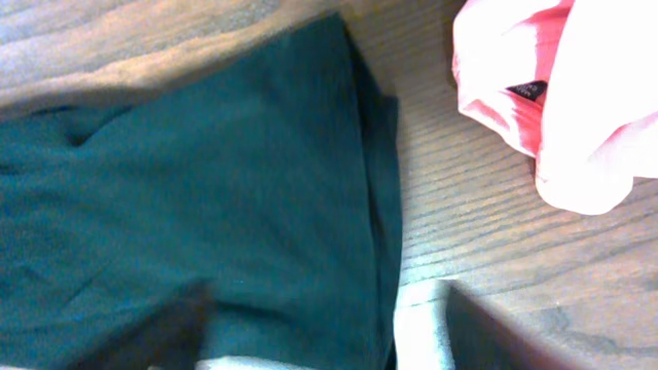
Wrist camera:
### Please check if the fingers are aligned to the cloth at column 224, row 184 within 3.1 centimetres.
no

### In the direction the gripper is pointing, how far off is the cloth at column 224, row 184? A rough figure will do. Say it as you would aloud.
ten centimetres

